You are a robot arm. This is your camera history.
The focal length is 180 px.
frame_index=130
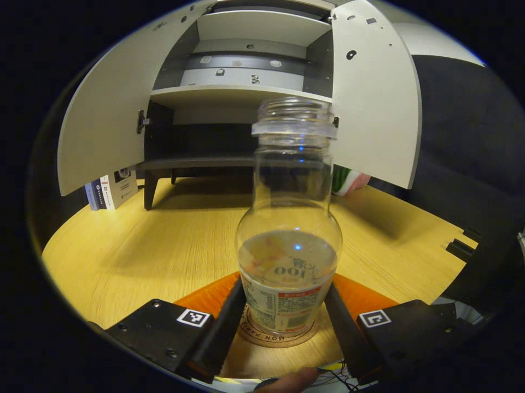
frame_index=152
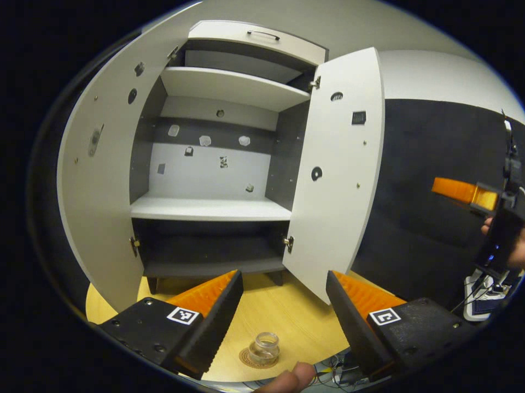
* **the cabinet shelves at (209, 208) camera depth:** 513 mm
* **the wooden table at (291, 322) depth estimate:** 390 mm
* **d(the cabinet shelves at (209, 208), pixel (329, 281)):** 443 mm
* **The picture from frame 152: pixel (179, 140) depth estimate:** 586 mm
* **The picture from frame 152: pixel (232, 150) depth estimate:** 673 mm
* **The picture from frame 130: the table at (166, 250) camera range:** 248 mm
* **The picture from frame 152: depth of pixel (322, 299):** 351 mm
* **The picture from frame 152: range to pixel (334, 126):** 366 mm
